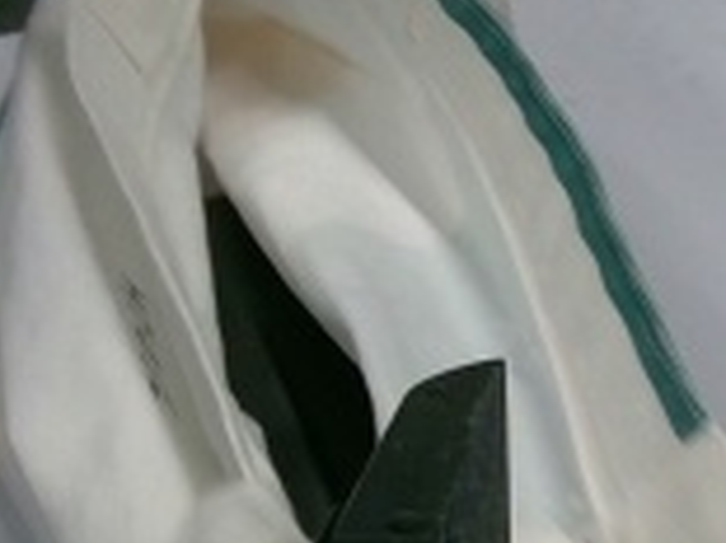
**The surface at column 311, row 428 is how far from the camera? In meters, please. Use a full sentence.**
The estimated depth of the surface at column 311, row 428 from the camera is 0.303 meters.

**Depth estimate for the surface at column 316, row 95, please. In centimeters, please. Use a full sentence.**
From the viewpoint of this photo, the surface at column 316, row 95 is 32.1 centimeters away.

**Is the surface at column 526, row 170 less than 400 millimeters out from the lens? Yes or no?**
yes

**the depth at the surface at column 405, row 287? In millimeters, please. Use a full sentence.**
The distance between the lens and the surface at column 405, row 287 is 275 millimeters.

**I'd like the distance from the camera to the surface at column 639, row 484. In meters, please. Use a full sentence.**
From where the picture was taken, the surface at column 639, row 484 is about 0.207 meters away.

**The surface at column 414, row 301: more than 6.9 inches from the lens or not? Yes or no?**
yes

